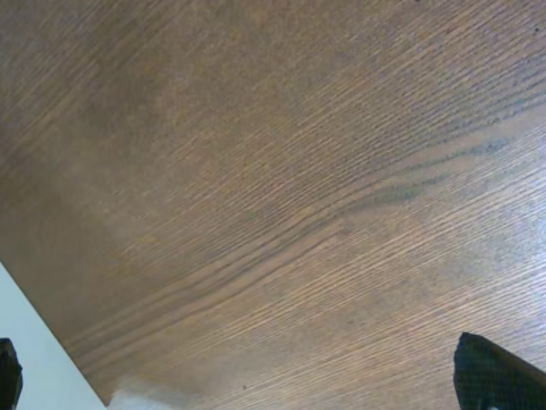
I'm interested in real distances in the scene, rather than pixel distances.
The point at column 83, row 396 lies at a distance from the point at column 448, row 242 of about 0.305 metres.
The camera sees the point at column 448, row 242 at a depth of 0.267 metres.
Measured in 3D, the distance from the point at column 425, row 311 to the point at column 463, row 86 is 0.136 metres.
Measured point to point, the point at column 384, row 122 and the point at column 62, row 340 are 0.302 metres apart.
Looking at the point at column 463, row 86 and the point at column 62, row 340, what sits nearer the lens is the point at column 463, row 86.
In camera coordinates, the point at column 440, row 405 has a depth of 0.295 metres.
